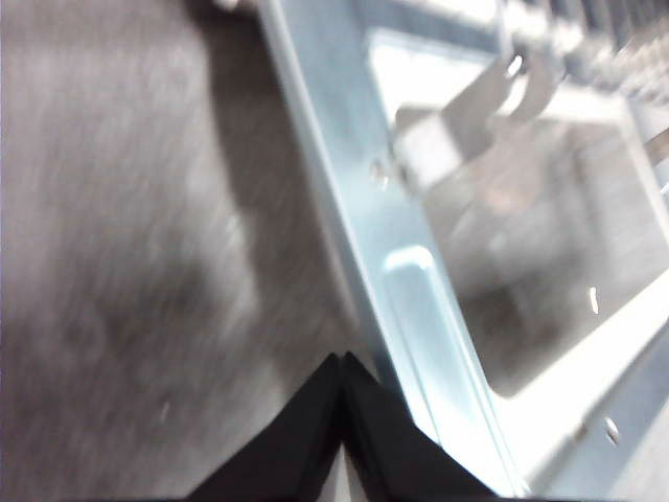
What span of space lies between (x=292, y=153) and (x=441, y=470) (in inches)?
4.90

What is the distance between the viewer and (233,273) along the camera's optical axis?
144mm

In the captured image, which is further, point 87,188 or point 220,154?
point 220,154

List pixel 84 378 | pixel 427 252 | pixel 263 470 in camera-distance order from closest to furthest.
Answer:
pixel 263 470 → pixel 84 378 → pixel 427 252

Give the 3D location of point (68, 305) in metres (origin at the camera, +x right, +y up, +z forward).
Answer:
(-0.065, -0.013, 0.113)

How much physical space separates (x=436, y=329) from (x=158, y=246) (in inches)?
3.20

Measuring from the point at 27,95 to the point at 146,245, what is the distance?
4.5 centimetres

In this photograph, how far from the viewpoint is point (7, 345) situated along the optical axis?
4.06 inches

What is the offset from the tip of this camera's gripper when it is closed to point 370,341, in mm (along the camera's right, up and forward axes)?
(6, 6, 0)

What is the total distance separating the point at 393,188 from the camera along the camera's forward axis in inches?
5.74

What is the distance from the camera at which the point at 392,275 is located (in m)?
0.130

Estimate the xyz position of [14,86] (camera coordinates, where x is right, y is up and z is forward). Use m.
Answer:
(-0.079, 0.040, 0.114)

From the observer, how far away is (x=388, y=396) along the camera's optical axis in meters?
0.094

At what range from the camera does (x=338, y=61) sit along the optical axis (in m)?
0.144

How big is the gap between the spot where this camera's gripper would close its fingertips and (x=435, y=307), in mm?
34

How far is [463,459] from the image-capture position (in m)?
0.124

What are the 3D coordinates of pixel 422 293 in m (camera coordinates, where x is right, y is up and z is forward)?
(0.023, -0.012, 0.138)

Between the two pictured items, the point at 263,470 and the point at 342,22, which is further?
the point at 342,22

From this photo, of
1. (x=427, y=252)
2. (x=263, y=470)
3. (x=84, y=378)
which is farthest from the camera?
(x=427, y=252)

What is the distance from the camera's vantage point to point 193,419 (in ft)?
0.418

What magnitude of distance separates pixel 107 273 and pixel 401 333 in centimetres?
7.7

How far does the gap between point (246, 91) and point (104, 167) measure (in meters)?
0.057

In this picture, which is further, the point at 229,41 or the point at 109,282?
the point at 229,41

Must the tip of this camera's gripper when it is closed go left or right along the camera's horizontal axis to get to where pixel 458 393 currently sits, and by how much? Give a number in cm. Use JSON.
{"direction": "right", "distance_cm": 3.2}

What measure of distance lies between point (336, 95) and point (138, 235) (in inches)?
2.66

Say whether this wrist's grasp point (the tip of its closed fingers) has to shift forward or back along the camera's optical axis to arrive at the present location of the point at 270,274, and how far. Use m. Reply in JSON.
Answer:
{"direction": "forward", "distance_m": 0.030}

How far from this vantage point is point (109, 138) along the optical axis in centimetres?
12.7
